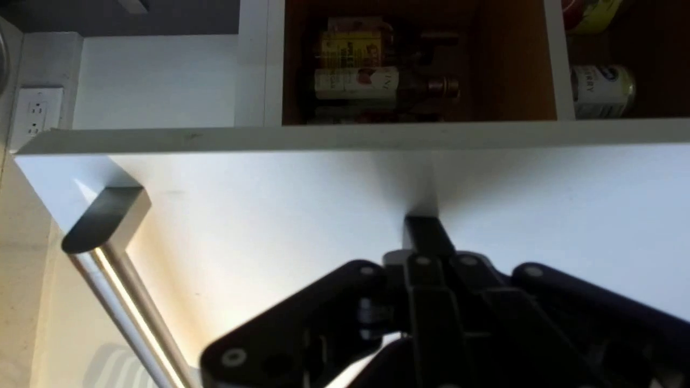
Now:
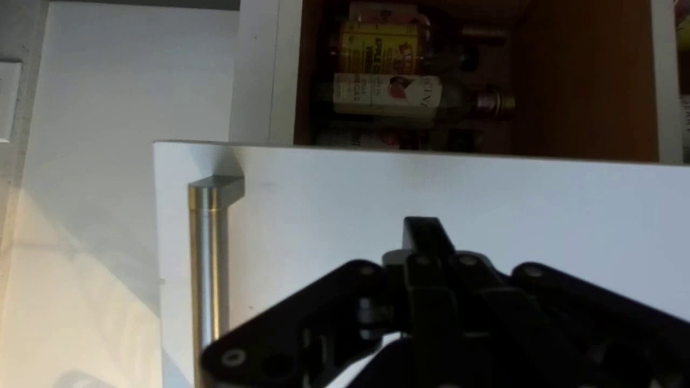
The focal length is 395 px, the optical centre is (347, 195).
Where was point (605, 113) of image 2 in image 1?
[524, 82]
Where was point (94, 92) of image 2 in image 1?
[122, 108]
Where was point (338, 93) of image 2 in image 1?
[318, 83]
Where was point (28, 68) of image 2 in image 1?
[68, 92]
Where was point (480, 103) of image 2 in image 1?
[430, 85]
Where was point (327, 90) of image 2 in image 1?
[310, 82]
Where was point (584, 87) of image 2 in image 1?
[511, 66]
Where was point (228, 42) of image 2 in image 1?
[231, 60]
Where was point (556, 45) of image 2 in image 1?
[493, 38]
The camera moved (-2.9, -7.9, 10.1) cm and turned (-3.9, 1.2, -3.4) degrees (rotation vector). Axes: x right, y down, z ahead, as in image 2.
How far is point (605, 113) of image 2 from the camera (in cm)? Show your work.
Match in image 1: (524, 82)
Lens distortion: small
With the camera's turn undone = (524, 82) rotated by (3.9, -1.2, 3.4) degrees = (525, 64)
Disparity in x = 525 - 605 = -80 px
Pixels from centre = 525 - 347 = 178 px
Depth = (focal length * move right - pixels from centre * move ahead) / disparity = (395 * (-2.9) - 178 * 10.1) / (-80) = (-1145.5 - 1797.8) / (-80) = -2943.3 / (-80) = 36.8 cm
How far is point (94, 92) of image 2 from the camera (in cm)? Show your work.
Match in image 1: (122, 108)
Lens distortion: small
With the camera's turn undone = (122, 108) rotated by (3.9, -1.2, 3.4) degrees = (113, 64)
Disparity in y = 64 - 92 = -28 px
Pixels from centre = 64 - 195 = -131 px
Depth = (focal length * move down - pixels from centre * move ahead) / disparity = (395 * (-7.9) - (-131) * 10.1) / (-28) = (-3120.5 - (-1323.1)) / (-28) = -1797.4 / (-28) = 64.2 cm
